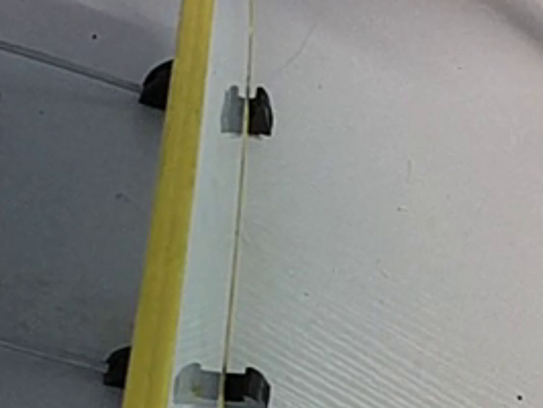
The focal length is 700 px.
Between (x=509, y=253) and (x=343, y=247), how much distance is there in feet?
0.419

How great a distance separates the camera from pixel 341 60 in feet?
1.495

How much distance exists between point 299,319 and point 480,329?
122 mm

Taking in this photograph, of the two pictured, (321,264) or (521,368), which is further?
(521,368)

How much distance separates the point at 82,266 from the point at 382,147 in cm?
20.6

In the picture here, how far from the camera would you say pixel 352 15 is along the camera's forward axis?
0.485m

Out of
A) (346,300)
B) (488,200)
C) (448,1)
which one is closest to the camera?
(346,300)

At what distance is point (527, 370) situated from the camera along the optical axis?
39.8cm

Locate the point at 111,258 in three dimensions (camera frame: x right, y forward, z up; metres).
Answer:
(-0.076, 0.322, -0.026)

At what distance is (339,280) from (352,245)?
24 mm

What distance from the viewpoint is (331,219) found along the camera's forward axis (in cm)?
38.7

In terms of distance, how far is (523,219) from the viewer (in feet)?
1.501

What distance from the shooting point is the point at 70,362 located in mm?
291

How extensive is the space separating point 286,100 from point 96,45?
0.383 ft

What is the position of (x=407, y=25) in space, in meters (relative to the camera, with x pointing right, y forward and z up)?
(0.104, 0.506, 0.133)

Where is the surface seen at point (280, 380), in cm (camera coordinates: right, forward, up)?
(0.6, 32.8, -8.4)

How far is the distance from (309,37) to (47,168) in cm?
20.5

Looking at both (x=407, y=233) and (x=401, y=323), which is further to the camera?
(x=407, y=233)

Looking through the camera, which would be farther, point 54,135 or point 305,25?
point 305,25

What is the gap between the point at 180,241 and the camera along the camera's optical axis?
0.098 metres

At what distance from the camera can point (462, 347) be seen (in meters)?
0.384

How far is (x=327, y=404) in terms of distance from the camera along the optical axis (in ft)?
1.089

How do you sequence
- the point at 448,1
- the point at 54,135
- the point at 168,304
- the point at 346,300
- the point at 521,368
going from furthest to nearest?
the point at 448,1 > the point at 521,368 > the point at 346,300 > the point at 54,135 > the point at 168,304
